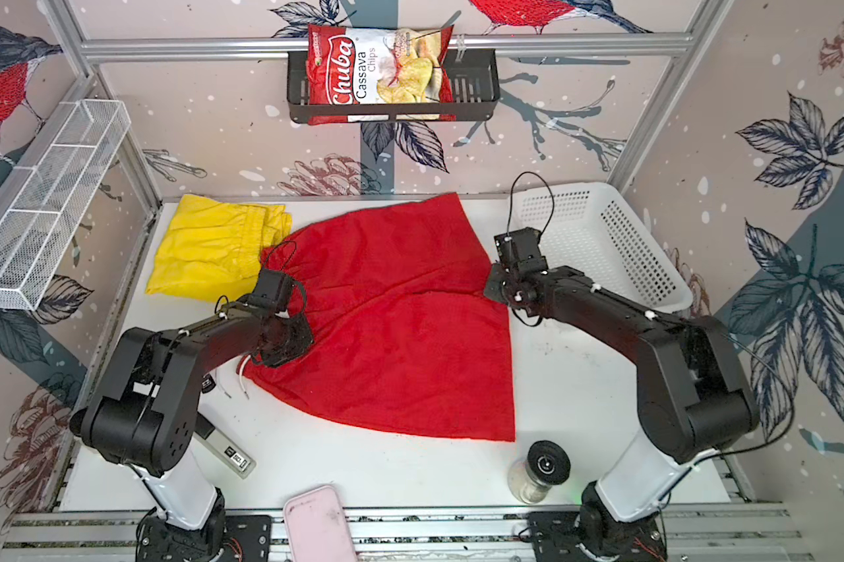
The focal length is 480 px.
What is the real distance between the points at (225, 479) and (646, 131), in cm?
115.9
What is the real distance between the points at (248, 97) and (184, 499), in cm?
80.3
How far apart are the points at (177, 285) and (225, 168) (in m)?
0.34
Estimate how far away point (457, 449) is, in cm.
85.1
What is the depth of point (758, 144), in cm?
80.9
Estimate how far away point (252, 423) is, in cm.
87.9
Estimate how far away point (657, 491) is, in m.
0.57
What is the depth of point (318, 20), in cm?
96.1
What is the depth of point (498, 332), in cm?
93.8
